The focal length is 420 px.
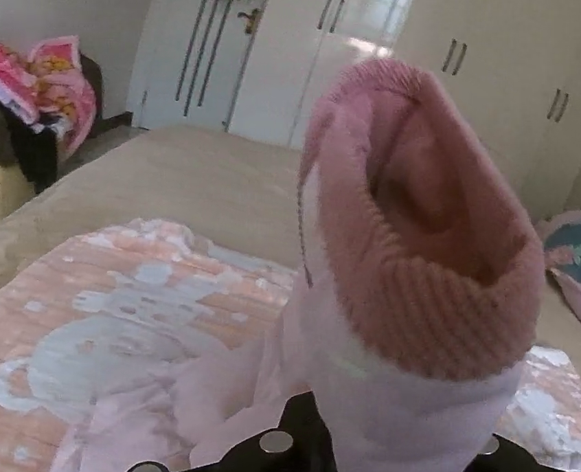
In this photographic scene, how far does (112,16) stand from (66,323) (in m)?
2.619

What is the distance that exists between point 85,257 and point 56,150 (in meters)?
1.212

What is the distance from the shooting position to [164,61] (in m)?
2.995

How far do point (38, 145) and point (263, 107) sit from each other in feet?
4.803

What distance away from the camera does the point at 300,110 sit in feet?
8.337

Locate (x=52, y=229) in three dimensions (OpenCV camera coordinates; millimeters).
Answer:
(-446, -19, 697)

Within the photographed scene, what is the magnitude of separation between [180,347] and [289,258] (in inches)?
14.42

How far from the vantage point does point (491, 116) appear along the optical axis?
241.0 centimetres

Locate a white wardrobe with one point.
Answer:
(447, 49)

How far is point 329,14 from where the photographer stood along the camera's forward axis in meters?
2.285

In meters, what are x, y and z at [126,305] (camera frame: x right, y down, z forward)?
(-0.240, 0.095, 0.575)

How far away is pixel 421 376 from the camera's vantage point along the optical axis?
4.4 cm

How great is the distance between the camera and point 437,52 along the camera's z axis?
229.6 cm

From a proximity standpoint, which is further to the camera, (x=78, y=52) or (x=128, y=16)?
(x=128, y=16)

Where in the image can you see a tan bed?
(186, 187)

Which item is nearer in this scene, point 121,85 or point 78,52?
point 78,52

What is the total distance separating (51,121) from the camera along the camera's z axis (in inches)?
62.01

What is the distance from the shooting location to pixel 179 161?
1.205 metres

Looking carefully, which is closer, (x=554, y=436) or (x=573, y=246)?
(x=554, y=436)
